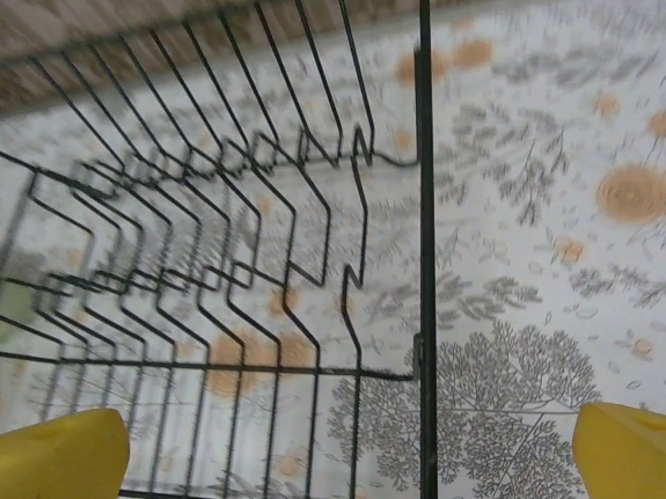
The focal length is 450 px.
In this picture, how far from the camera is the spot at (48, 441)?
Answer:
The camera is 7.6 centimeters from the spot at (48, 441).
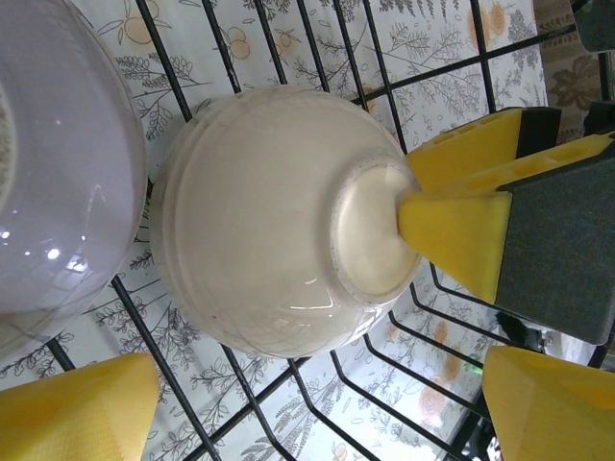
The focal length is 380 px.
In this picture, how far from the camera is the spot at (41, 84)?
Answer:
The camera is 6.3 centimeters from the spot at (41, 84).
